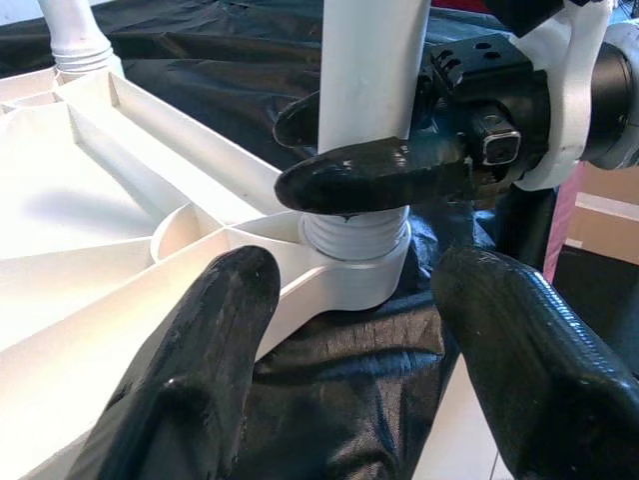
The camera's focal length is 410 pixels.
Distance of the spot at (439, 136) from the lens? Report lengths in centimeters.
14 centimeters.
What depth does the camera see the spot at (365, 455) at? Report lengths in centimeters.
15 centimeters.
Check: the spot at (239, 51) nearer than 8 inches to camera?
No.
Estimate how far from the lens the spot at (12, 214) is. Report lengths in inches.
9 inches.
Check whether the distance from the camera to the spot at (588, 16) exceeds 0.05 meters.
Yes.
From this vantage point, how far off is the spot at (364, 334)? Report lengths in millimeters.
183 millimeters.
